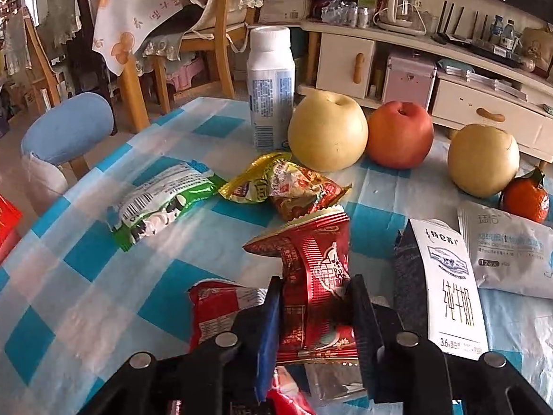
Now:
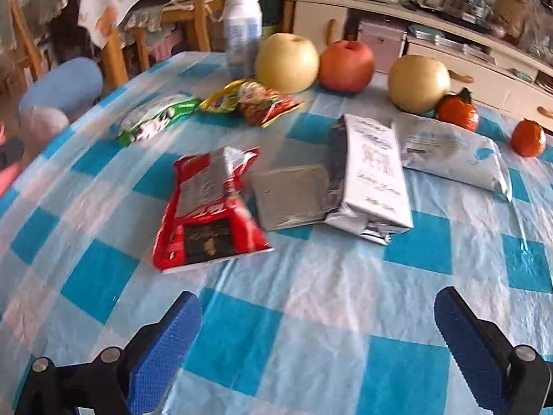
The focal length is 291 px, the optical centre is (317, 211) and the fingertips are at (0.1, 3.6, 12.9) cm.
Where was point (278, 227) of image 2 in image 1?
[333, 401]
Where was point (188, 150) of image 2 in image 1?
[206, 259]
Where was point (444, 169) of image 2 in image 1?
[519, 288]
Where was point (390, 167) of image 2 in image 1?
[471, 311]
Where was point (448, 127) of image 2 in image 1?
[520, 224]
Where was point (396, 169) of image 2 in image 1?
[476, 307]
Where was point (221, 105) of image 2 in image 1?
[247, 194]
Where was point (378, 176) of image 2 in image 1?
[461, 333]
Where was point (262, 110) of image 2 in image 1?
[302, 207]
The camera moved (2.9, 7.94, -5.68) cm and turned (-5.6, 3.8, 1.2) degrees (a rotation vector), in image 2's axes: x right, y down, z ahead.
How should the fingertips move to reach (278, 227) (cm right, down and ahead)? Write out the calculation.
In image 1: (333, 401)
Lens distortion: too large to triangulate
Depth ≈ 20.4 cm
Right of the camera = (x - centre x) · depth / focal length = (278 - 317) · 20.4 / 291 = -2.7 cm
Down from the camera = (y - centre y) · depth / focal length = (227 - 211) · 20.4 / 291 = 1.1 cm
Offset = (right, down, depth) - fingertips = (-2.7, 1.1, 20.4) - (0.1, 3.6, 12.9) = (-2.8, -2.5, 7.5) cm
Would the fingertips close on that exact spot? no
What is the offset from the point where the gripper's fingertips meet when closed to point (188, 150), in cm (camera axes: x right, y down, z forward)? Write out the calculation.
In image 1: (206, 259)
Lens distortion: too large to triangulate
Depth ≈ 26.4 cm
Right of the camera ≈ -12.7 cm
Down from the camera ≈ -6.0 cm
Offset = (right, down, depth) - fingertips = (-12.7, -6.0, 26.4) - (0.1, 3.6, 12.9) = (-12.8, -9.6, 13.5) cm
Would the fingertips close on that exact spot? no
